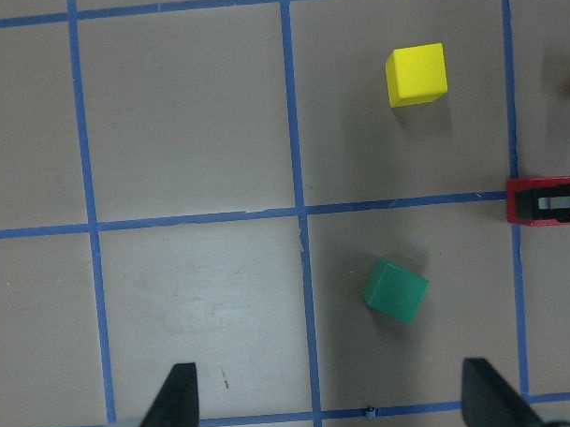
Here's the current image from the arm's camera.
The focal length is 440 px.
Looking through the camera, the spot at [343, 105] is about 18 inches away.
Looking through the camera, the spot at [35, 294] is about 20 inches away.
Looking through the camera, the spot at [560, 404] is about 19 inches away.
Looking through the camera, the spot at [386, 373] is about 20 inches away.
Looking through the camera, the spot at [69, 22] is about 18 inches away.
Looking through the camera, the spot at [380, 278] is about 17 inches away.
